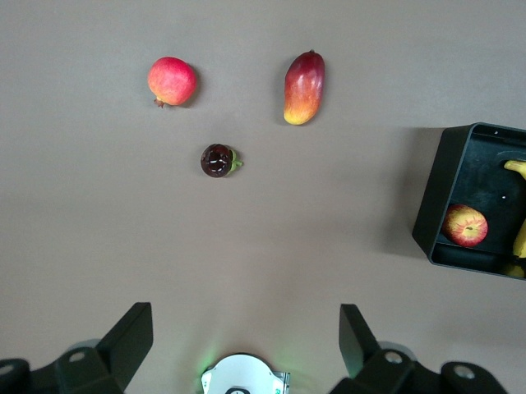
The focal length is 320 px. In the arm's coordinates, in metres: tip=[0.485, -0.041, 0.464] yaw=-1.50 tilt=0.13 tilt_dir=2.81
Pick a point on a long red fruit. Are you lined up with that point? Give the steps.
Long red fruit: at (306, 74)
Spot straight below the gripper: (272, 182)
Error right in the picture ≈ 0.059 m
Error up in the picture ≈ 0.188 m
Picture right, in the arm's axes = (cos(yaw), sin(yaw)) = (cos(-1.50), sin(-1.50)) = (0.071, -0.997)
Picture up, in the arm's axes = (-sin(yaw), cos(yaw)) = (0.997, 0.071)
Move = error right * picture right + error up * picture up = 0.059 * (0.071, -0.997) + 0.188 * (0.997, 0.071) = (0.192, -0.045) m
Goal = tip + move = (0.485, -0.041) + (0.192, -0.045) = (0.677, -0.086) m
Distance to move = sqrt(0.192^2 + (-0.045)^2) = 0.197 m
Lined up (within 0.02 m)? 0.197 >= 0.02, so no
